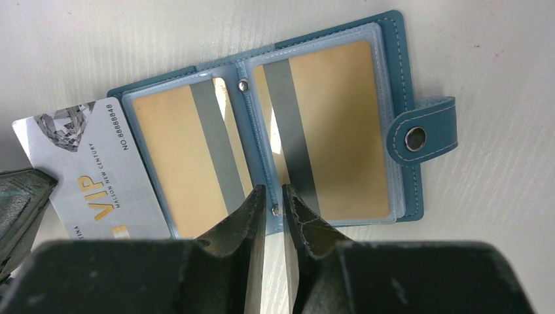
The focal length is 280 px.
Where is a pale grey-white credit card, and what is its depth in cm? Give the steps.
Location: (76, 140)
Edge pixels: (50, 195), (141, 160)
Span in pixels = √((141 − 50)² + (195 − 160)²) = 97 px
Actual span ≈ 5.6 cm
Depth = focal length × actual span / span in pixels = 280 × 5.6 / 97 = 16.2 cm
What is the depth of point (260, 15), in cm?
13.5
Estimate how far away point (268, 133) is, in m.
0.145
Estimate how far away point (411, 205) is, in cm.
14.6
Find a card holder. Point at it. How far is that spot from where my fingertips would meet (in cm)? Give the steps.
Where the fingertips would meet: pixel (273, 189), depth ≈ 15.0 cm
Card holder: pixel (340, 137), depth ≈ 13.8 cm
Forward = object depth − fingertip depth = 13.8 − 15.0 = -1.2 cm
Right of the fingertips ≈ 3.3 cm
Down from the fingertips ≈ -2.7 cm
Straight-line distance = √(forward² + right² + down²) = √((-1.2)² + 3.3² + (-2.7)²) = 4.4 cm
